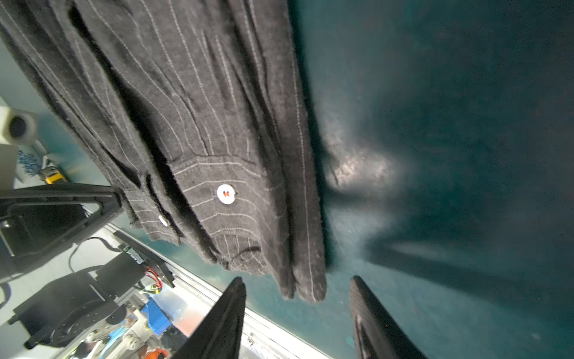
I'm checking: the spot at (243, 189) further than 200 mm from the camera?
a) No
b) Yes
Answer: a
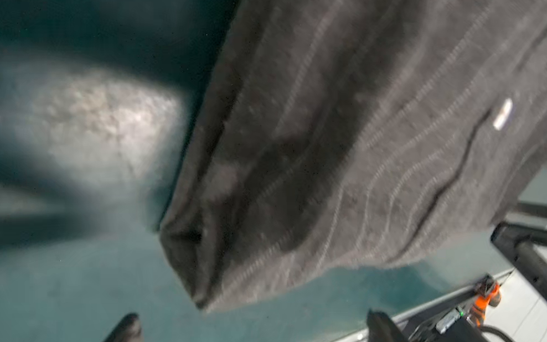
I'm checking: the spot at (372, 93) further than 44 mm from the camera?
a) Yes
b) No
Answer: a
